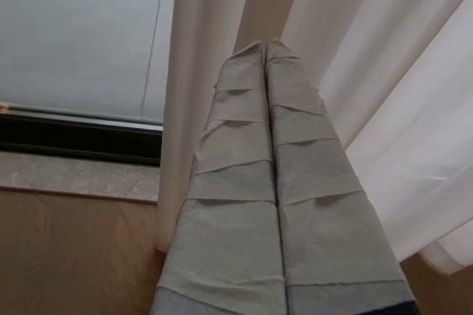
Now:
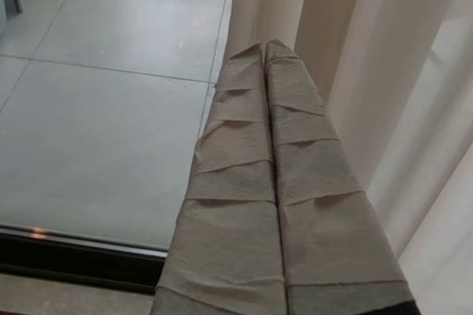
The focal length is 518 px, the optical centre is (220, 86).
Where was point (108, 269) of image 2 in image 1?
[74, 140]
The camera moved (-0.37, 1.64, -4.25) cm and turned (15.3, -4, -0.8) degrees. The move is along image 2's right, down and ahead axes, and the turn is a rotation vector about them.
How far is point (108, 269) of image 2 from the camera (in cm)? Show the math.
In image 1: (74, 140)
Lens distortion: small
Without the rotation = (74, 140) rotated by (-15.3, 4, 0.8) degrees = (103, 283)
Disparity in y = 283 - 269 = 14 px
Pixels from centre = 283 - 86 = 197 px
Depth = (focal length × move down - pixels from centre × move ahead) / disparity = (518 × 1.64 - 197 × (-4.25)) / 14 = (849.52 - (-837.25)) / 14 = 1686.77 / 14 = 120.5 cm
